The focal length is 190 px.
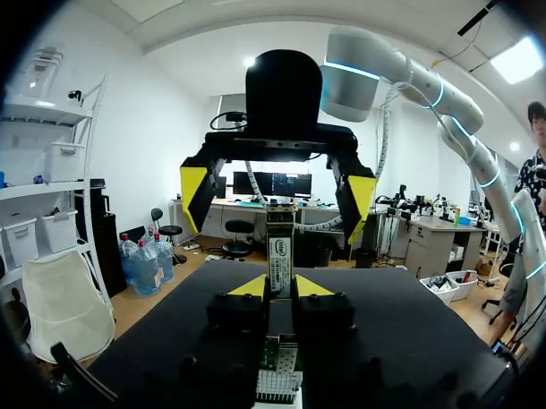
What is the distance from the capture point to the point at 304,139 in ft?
0.527

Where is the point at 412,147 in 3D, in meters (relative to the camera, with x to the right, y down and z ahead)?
(2.287, -0.957, 2.383)

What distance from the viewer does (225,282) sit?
17.87 inches

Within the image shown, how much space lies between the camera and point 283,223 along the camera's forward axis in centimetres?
9.9

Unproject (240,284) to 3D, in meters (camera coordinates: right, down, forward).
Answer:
(-0.086, 0.206, 0.452)

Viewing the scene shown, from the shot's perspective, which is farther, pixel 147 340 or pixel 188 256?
pixel 188 256

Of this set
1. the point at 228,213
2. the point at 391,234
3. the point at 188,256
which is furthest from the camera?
the point at 228,213

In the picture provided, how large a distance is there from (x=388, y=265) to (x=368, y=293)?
220.8cm

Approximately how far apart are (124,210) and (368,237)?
326.5 cm

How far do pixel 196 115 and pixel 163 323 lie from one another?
3.367 meters

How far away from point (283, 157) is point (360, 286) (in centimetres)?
44.3

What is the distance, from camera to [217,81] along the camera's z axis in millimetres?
2439

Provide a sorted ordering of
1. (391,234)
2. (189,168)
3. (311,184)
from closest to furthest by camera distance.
(189,168), (391,234), (311,184)

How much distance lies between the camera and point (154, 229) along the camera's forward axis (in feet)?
7.010

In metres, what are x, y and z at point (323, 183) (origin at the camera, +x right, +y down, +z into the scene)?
(0.784, -0.335, 2.842)

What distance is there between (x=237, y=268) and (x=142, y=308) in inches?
51.38

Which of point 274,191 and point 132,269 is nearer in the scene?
point 132,269

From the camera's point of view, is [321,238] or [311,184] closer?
[321,238]

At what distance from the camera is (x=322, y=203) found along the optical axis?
8.739ft

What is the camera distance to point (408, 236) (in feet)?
5.431

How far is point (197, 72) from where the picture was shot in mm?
2066

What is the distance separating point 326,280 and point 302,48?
2268mm

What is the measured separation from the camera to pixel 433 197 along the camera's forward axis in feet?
7.734
